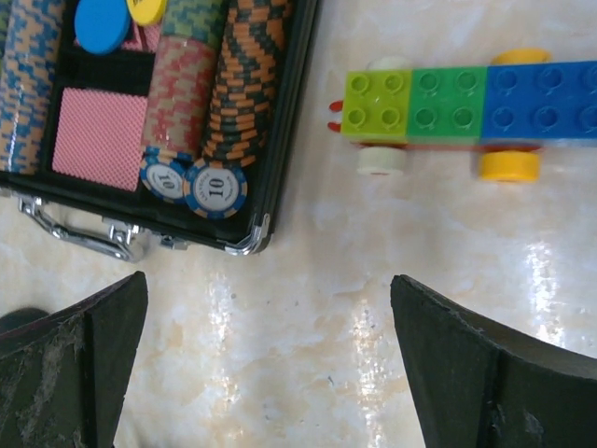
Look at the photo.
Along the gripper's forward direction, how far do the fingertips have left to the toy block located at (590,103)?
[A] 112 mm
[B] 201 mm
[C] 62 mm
[C] 62 mm
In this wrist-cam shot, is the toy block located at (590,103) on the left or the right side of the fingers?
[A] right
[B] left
[A] right
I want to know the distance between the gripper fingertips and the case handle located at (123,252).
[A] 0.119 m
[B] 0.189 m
[B] 0.189 m
